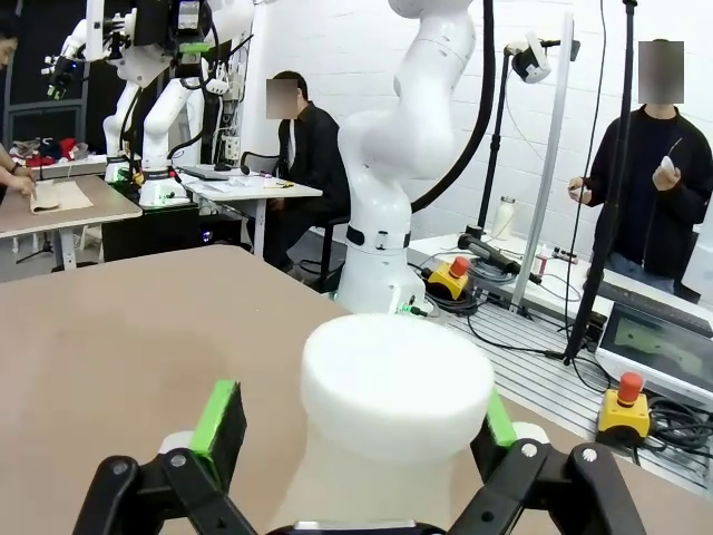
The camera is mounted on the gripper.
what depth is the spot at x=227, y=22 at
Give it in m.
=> Roughly 0.464 m.
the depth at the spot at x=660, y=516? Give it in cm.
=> It's about 20.9 cm away.
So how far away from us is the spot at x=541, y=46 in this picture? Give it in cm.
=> Estimated at 98.7 cm.
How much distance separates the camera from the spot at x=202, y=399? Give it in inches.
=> Approximately 12.5 in.
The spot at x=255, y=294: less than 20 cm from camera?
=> no
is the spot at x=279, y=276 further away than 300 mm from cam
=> yes
